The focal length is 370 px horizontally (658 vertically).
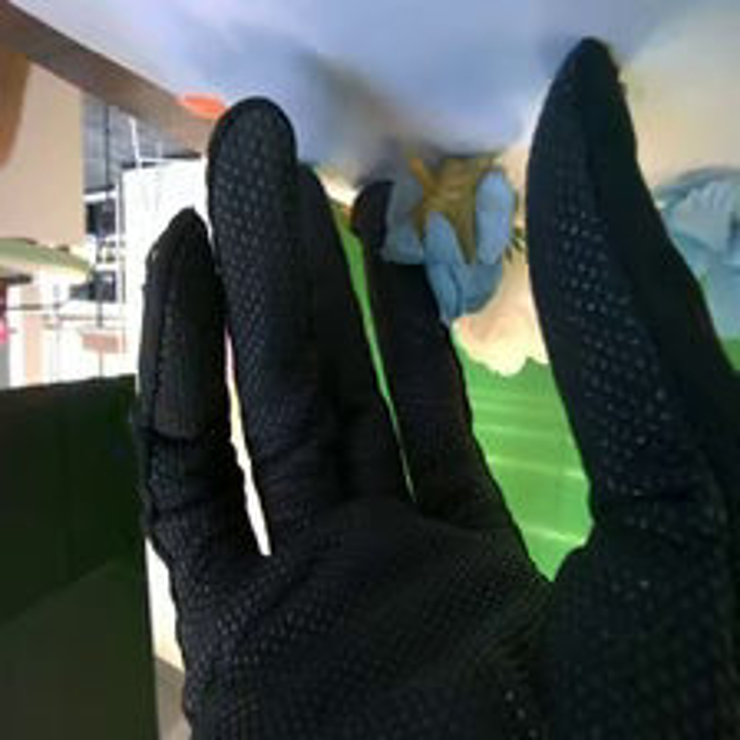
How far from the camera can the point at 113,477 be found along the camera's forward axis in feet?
1.783

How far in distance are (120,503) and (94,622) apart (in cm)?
9.4

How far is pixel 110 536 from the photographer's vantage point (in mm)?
537

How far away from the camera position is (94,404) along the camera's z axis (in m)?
0.518

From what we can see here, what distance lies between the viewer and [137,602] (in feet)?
1.885

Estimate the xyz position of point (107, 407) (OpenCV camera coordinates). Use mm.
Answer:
(-385, 33, 535)

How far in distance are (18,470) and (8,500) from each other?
0.066ft

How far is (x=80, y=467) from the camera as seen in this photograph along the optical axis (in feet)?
1.643

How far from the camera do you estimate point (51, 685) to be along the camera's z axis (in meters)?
0.464

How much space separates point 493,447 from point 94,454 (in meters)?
0.663

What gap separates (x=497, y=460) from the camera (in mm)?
729

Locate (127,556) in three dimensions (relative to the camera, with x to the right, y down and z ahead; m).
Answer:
(-0.374, 0.162, 0.561)

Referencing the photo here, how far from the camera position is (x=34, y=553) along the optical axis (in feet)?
1.474
